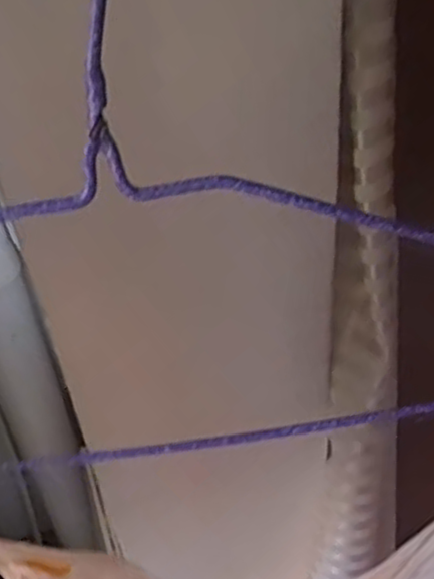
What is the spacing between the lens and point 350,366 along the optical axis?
0.683 metres

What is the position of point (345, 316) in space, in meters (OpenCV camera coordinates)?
(0.122, 0.026, 0.697)

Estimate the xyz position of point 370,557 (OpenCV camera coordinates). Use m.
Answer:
(0.167, 0.290, 0.773)

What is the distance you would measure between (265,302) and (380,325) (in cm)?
10.4

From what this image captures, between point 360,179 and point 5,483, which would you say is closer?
point 360,179

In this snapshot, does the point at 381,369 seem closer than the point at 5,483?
Yes

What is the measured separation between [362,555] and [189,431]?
0.241 m

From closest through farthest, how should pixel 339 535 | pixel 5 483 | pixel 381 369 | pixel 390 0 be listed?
1. pixel 390 0
2. pixel 381 369
3. pixel 339 535
4. pixel 5 483

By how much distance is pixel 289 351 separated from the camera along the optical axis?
0.687m

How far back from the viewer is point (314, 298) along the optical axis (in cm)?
65.0

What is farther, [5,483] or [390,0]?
[5,483]

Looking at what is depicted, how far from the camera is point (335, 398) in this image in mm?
705

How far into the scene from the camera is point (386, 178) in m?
0.595

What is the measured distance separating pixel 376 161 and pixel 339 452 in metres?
0.307

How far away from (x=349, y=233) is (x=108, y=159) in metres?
0.377

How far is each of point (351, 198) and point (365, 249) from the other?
0.046 metres

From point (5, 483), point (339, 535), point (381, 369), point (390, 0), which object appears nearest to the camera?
point (390, 0)

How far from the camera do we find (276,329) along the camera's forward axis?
67.7cm

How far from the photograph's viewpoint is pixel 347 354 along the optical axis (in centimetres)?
68.4

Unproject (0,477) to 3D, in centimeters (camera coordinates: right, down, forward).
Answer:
(-43.9, 38.1, 147.4)

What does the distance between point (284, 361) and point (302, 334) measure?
1.36 inches

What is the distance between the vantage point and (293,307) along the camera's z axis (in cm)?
66.1

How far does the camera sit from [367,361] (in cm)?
66.6
